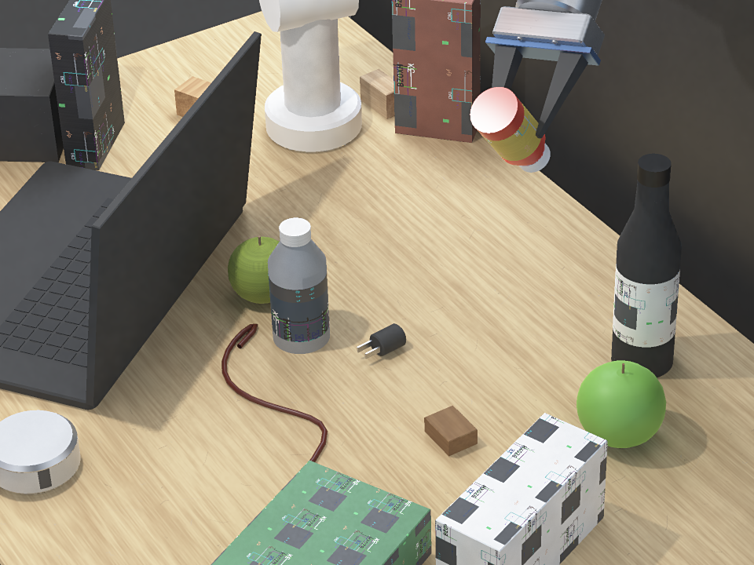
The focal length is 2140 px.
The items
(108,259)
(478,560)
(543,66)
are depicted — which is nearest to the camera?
(478,560)

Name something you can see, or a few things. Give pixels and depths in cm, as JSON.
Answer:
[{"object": "bottle", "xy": [298, 290], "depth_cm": 205.7}]

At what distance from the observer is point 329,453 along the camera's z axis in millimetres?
1987

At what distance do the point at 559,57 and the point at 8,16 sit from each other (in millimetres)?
2373

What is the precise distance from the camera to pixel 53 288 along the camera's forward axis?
2.178 m

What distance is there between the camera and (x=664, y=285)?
199.4 cm

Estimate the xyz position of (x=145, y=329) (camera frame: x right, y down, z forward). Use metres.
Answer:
(-0.228, 0.046, 2.111)

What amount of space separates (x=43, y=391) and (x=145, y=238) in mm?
179

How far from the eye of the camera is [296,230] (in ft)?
6.698

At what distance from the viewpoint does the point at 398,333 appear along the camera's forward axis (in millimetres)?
2093

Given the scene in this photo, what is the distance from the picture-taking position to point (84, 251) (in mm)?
2227

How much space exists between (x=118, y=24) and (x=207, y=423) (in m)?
2.084

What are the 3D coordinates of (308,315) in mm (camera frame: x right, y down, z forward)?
(-67, 32, 2077)

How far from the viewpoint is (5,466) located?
1935 millimetres

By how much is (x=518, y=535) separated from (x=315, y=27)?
75.1 cm

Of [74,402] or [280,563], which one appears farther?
[74,402]

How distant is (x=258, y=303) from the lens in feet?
7.083

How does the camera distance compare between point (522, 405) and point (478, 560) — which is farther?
point (522, 405)
